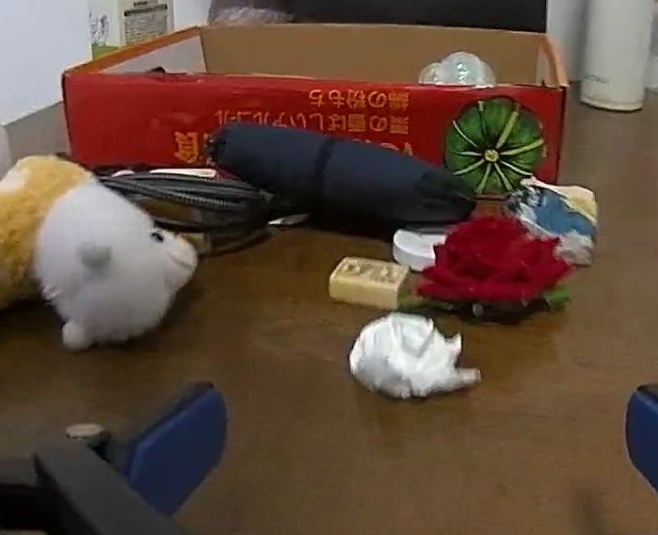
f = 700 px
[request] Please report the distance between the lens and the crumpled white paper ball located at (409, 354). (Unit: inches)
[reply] 9.4 in
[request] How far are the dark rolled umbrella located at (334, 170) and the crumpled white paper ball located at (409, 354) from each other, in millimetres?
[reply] 132 mm
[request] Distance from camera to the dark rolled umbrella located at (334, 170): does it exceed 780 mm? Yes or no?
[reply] No
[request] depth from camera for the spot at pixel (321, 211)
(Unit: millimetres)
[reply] 366 mm
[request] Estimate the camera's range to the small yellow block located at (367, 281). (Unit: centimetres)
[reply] 29.9 cm
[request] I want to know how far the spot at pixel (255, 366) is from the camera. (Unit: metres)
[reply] 0.266 m
